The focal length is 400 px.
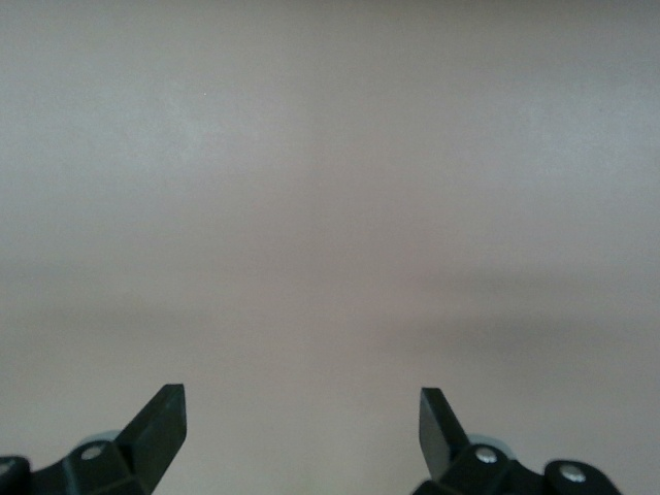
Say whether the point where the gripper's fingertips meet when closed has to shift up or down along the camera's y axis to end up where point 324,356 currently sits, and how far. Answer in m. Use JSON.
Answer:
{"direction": "down", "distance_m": 0.099}

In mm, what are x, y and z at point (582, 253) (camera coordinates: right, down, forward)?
(351, 6, 556)

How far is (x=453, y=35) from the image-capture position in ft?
1.700

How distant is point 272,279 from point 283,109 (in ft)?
0.779

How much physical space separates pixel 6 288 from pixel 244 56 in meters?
0.492

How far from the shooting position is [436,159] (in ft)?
1.785

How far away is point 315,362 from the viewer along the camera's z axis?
0.595 m

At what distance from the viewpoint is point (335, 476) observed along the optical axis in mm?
621

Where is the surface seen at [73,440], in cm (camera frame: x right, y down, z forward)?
(-41.0, 30.4, 62.5)

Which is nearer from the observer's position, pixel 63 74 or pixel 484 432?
pixel 63 74

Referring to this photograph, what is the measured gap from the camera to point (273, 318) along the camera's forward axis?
1.927ft

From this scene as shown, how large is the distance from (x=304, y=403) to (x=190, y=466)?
215 millimetres

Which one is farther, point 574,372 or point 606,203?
point 574,372

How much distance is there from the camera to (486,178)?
0.546 metres

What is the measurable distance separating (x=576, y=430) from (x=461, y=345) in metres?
0.222

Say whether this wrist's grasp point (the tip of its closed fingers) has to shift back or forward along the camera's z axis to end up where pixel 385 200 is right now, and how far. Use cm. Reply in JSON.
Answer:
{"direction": "forward", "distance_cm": 39.2}

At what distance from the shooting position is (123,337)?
599mm

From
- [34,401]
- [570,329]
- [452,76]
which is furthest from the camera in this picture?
[34,401]

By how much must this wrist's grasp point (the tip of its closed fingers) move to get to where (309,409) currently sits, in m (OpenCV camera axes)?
(-0.024, 0.185, 0.442)

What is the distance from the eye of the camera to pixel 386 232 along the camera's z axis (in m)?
0.562

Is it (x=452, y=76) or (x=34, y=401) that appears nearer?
(x=452, y=76)

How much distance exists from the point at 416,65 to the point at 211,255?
1.257 feet

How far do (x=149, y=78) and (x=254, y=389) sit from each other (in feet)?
1.535

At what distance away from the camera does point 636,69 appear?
51.7cm

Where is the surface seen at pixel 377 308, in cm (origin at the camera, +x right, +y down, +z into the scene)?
(6.6, 8.7, 58.0)

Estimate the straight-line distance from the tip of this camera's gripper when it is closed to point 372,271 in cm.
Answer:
41.5

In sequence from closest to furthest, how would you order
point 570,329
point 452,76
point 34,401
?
point 452,76 → point 570,329 → point 34,401
